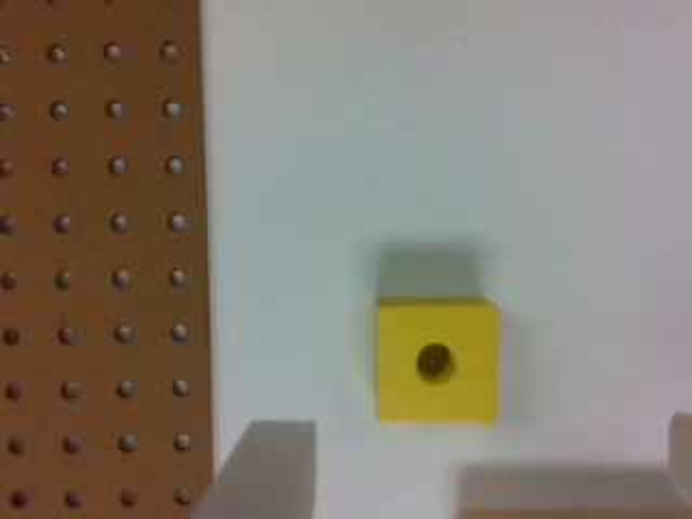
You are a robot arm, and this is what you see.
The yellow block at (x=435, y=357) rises 3cm from the tabletop.
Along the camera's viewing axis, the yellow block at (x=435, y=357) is 30cm out.
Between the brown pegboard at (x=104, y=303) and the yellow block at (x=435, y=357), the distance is 15cm.
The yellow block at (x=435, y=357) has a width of 5cm.
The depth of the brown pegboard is 30cm.
